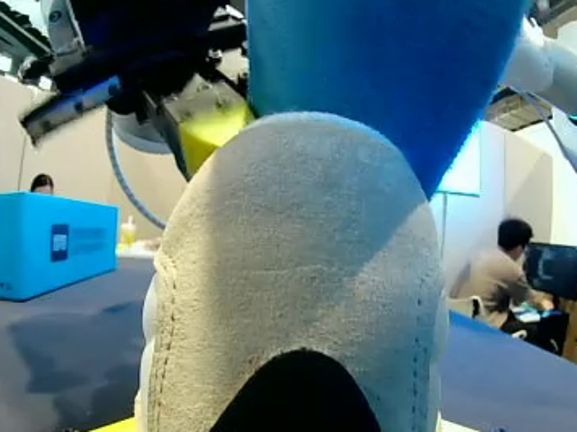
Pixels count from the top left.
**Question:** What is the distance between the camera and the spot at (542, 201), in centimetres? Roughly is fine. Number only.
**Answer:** 240

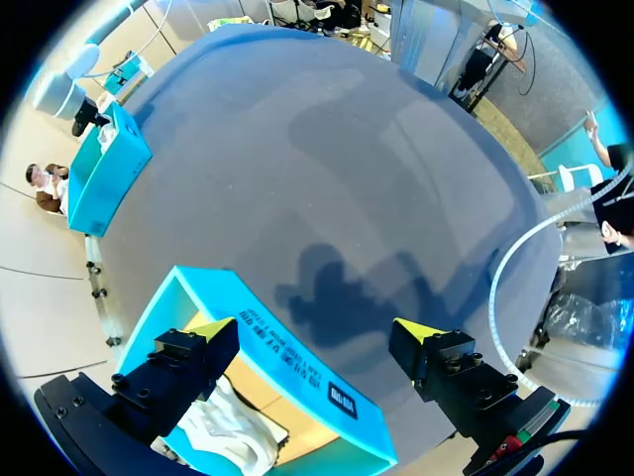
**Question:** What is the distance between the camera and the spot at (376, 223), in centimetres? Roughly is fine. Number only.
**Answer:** 33

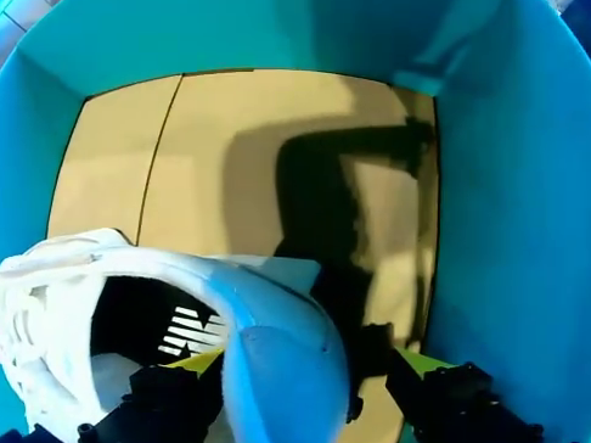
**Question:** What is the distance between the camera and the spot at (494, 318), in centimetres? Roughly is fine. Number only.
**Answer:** 8

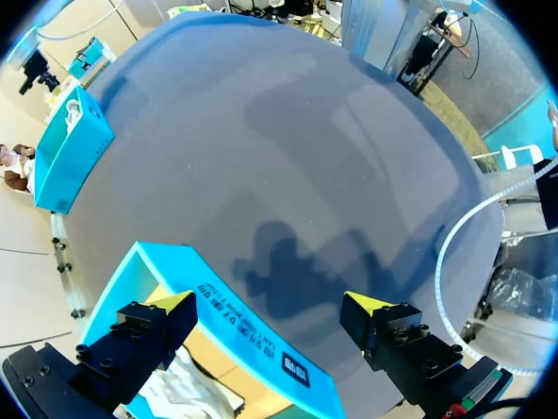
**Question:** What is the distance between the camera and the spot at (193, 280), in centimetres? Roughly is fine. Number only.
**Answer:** 23

